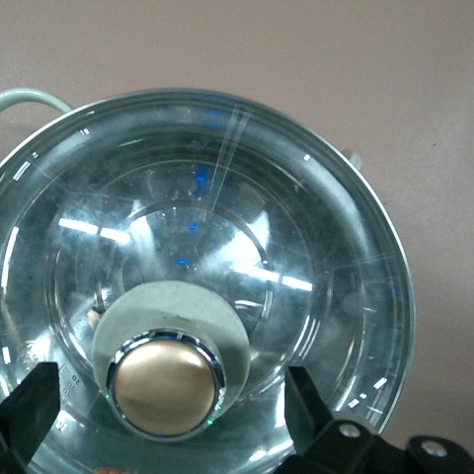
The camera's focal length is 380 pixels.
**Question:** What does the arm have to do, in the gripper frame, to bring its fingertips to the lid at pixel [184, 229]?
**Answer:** 0.1in to the right, 2.5in up, 2.4in forward

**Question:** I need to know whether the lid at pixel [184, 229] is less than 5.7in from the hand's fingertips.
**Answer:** Yes

